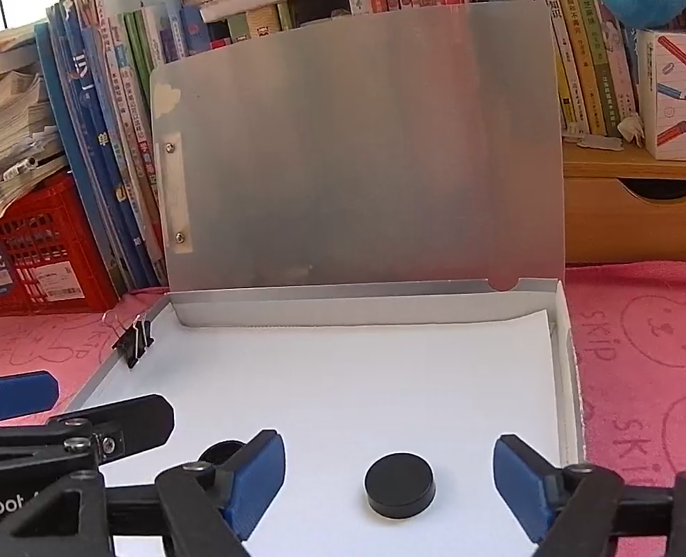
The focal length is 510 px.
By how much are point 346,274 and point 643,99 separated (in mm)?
270

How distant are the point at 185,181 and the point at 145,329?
0.123 m

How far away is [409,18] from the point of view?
12.55 inches

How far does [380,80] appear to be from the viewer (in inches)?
13.38

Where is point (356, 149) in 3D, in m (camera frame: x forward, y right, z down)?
(0.359, 0.009, -0.091)

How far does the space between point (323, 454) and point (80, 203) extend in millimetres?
340

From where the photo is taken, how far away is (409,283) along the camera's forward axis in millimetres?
341

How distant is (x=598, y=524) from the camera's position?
6.6cm

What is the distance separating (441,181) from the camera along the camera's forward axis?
34.3 centimetres

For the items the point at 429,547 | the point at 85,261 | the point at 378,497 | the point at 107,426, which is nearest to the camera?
the point at 107,426

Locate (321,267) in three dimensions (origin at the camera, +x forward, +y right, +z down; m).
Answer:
(0.389, -0.016, -0.008)

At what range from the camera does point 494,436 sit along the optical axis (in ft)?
0.830

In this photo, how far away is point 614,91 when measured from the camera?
0.355 metres

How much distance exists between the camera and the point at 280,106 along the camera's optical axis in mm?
369

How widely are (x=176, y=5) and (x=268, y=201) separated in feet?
0.622

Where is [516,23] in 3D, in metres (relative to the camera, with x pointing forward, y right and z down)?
(0.297, 0.109, -0.170)

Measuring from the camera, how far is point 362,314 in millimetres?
359

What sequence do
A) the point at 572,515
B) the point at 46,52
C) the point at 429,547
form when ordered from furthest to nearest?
the point at 46,52 → the point at 429,547 → the point at 572,515

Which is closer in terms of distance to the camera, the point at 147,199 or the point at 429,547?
the point at 429,547

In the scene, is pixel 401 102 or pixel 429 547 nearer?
pixel 429 547

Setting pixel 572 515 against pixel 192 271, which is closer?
pixel 572 515

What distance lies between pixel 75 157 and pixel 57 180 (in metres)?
0.026

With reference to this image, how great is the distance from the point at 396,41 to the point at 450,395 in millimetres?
235
